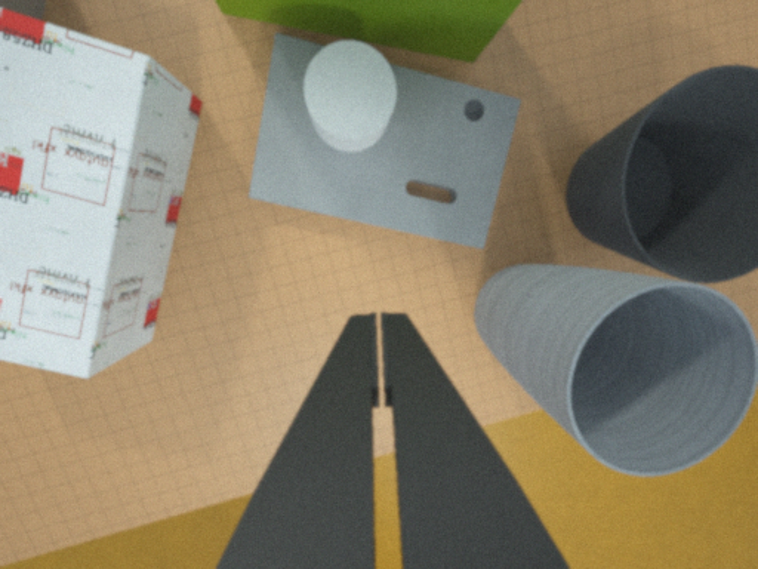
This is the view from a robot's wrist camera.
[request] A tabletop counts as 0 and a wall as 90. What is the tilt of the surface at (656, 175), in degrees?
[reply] about 0°
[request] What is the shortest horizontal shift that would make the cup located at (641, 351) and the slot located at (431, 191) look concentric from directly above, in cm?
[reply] about 11 centimetres
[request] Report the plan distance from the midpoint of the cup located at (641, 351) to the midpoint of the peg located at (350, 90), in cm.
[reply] about 18 centimetres
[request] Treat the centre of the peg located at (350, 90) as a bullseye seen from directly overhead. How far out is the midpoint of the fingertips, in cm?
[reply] about 9 centimetres
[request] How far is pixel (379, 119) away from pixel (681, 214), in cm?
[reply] about 22 centimetres
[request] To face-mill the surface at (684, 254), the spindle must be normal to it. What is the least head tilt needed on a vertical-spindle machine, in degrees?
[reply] about 78°
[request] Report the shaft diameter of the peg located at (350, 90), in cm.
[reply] about 5 centimetres
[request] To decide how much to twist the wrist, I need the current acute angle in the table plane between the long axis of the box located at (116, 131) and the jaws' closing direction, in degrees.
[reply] about 72°
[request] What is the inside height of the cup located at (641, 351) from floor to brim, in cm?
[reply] about 12 centimetres
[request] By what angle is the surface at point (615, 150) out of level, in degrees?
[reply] about 78°
